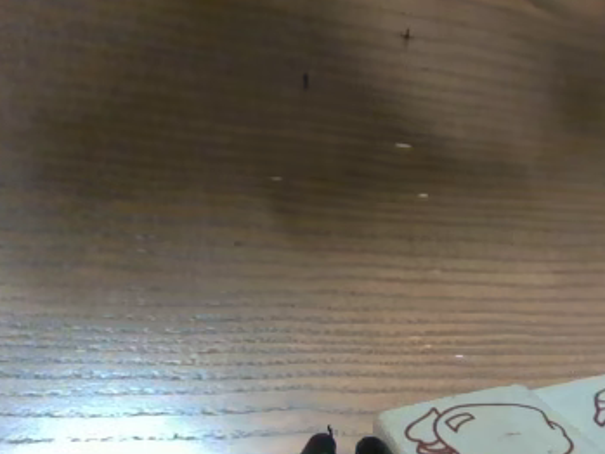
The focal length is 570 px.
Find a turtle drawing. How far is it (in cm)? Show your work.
Pixel: (493, 444)
Endpoints: (416, 450), (572, 450)
Apparent span = 572 - 416 = 156 px
Actual span ≈ 2.3 cm
Depth = focal length × actual span / apparent span = 570 × 2.3 / 156 = 8.4 cm
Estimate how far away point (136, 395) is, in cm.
16.2
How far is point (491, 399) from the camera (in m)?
0.10
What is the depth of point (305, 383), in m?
0.18
